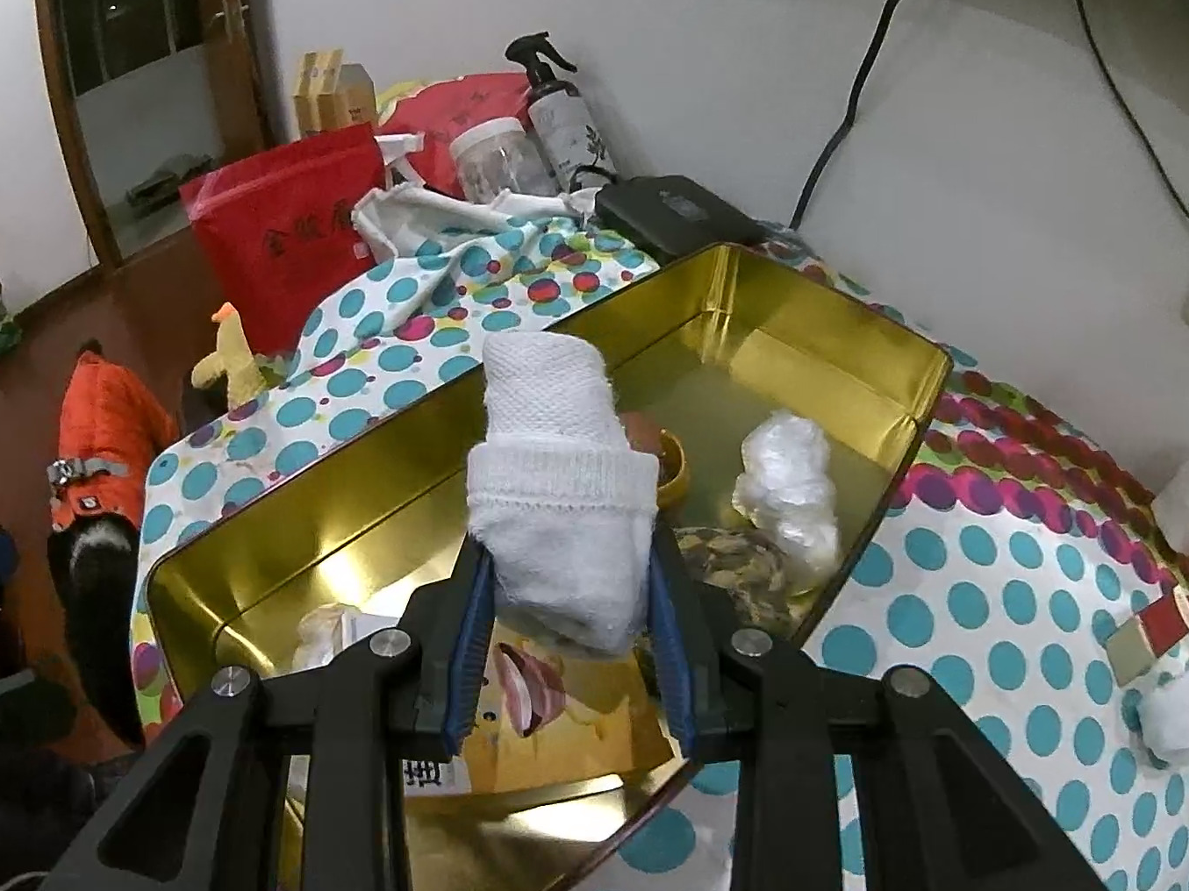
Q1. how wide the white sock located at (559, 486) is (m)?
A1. 0.041 m.

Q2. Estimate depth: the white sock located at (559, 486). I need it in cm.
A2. 10.8 cm.

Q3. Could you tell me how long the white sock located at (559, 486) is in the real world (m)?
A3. 0.066 m.

